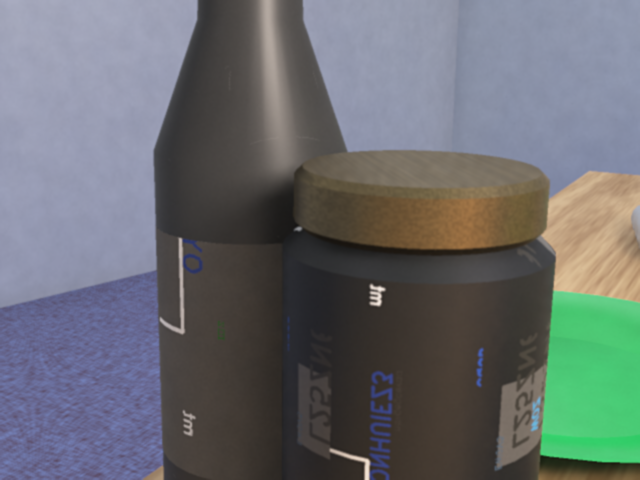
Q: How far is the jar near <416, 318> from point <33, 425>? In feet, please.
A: 6.3 feet.
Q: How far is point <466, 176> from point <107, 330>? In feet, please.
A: 8.0 feet.
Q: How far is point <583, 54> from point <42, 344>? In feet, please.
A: 8.8 feet.
